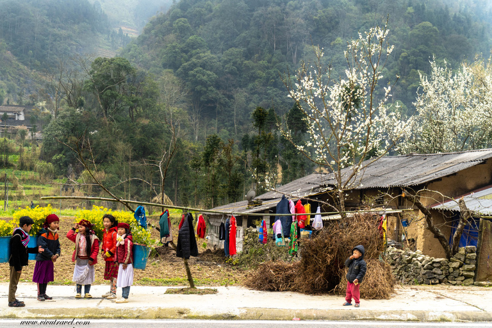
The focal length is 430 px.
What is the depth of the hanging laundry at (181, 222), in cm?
877.3
